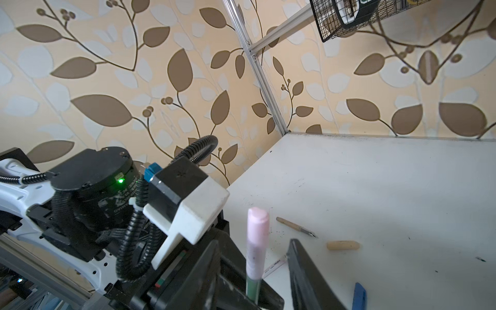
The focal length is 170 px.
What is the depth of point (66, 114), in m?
0.533
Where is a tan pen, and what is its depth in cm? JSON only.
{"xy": [290, 224], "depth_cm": 45.1}
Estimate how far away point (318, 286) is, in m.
0.060
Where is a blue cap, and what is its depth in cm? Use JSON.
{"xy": [148, 170], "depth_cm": 12.6}
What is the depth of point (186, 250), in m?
0.156
